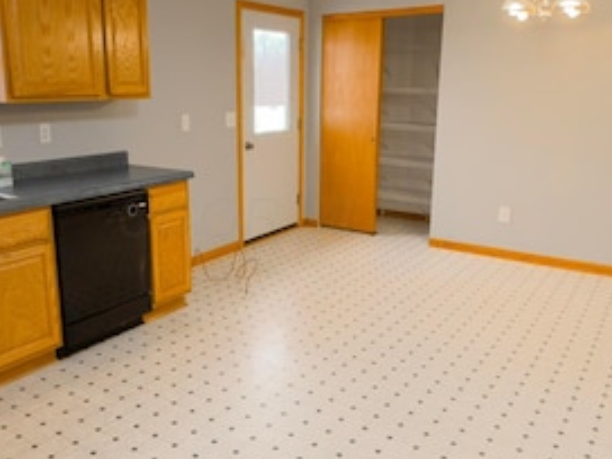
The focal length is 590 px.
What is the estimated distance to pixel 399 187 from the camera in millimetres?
6528

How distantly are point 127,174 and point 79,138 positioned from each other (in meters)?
0.37

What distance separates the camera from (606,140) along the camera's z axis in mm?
4427

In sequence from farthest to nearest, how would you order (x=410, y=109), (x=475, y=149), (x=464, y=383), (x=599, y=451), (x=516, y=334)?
(x=410, y=109)
(x=475, y=149)
(x=516, y=334)
(x=464, y=383)
(x=599, y=451)

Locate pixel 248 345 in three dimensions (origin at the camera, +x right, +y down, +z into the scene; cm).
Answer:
(-34, 65, 332)

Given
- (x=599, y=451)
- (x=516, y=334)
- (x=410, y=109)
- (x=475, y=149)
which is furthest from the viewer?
(x=410, y=109)

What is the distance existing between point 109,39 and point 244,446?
2.34 meters

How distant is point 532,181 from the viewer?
477 cm

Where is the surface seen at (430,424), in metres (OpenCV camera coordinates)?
(0.53, 0.84, 2.62)

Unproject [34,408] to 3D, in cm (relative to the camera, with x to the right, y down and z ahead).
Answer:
(-125, 82, 262)

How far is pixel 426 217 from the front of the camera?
6.49 m

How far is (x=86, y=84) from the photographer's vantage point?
10.5 feet

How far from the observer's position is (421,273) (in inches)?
183

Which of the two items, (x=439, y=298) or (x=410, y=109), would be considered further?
(x=410, y=109)

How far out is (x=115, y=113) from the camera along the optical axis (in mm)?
3765

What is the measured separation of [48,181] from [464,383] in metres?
2.52

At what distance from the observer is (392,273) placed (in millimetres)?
4632

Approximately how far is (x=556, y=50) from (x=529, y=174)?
95 cm

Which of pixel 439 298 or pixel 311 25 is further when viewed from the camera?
pixel 311 25

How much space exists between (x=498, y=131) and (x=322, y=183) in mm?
1800

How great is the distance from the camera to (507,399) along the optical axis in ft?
9.31

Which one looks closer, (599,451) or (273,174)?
(599,451)

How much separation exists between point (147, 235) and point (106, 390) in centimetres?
96
